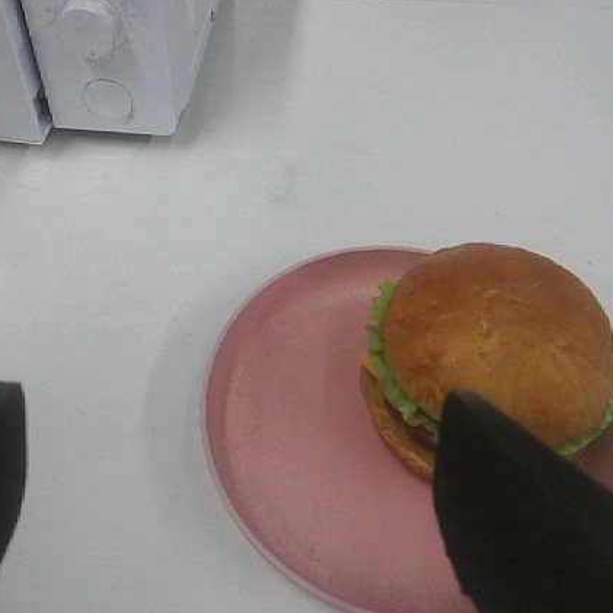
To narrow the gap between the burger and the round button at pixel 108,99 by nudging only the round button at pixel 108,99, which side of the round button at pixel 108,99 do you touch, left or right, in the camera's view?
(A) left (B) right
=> (A)
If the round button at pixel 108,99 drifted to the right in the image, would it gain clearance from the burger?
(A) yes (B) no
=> (B)
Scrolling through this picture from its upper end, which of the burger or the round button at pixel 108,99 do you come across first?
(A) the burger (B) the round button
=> (B)
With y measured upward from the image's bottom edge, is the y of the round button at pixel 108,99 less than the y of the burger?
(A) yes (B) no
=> (B)
